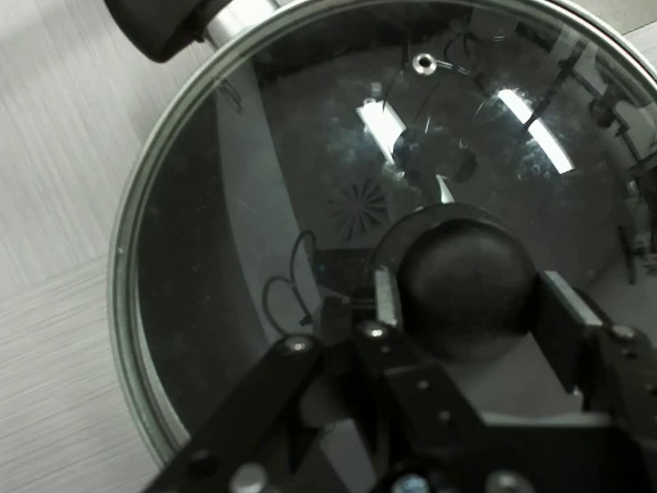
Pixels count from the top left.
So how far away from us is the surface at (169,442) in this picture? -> 212 mm
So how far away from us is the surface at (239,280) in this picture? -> 210 mm
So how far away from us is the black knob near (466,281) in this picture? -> 155 mm
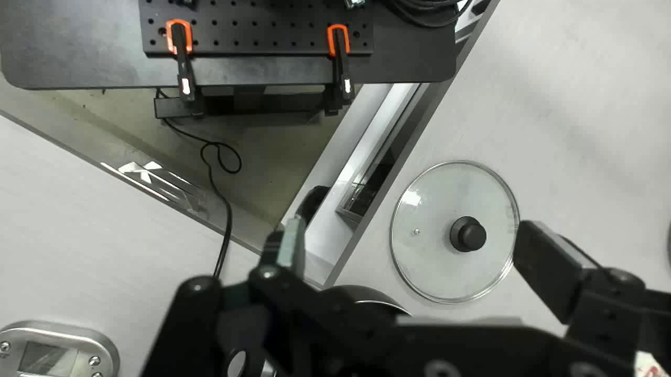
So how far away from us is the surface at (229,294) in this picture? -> 111 mm
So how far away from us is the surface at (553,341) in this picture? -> 90 mm
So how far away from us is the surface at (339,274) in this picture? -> 635 mm
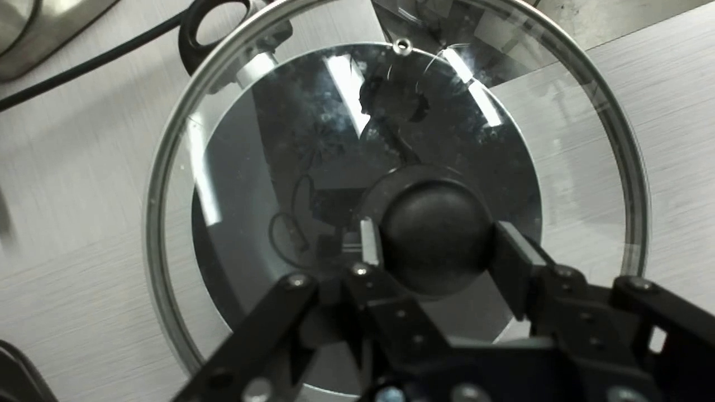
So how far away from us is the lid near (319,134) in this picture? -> 213 mm
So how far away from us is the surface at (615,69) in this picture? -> 372 mm
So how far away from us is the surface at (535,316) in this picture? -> 131 mm
